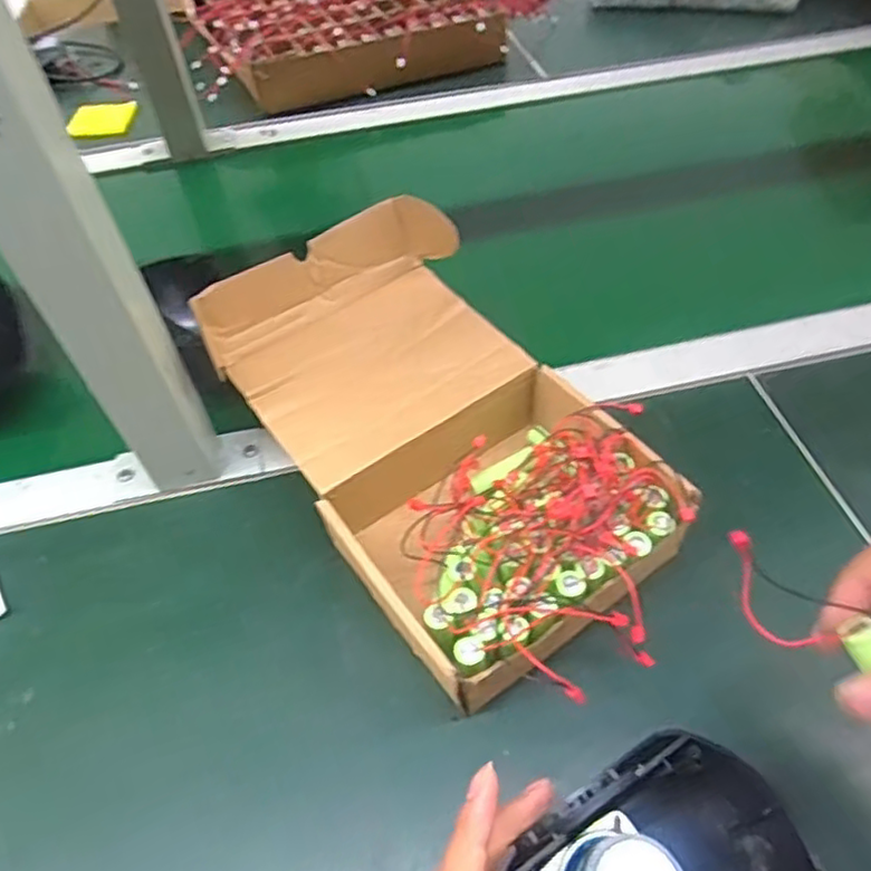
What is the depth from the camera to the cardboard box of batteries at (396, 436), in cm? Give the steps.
Opposite edges: (314, 236), (606, 613)
Real span across the view ≈ 28.9 cm
Span in the image = √((606 - 314)² + (613 - 236)²) = 477 px
Focal length ≈ 690 px
Depth = focal length × real span / span in the image = 690 × 28.9 / 477 = 41.8 cm
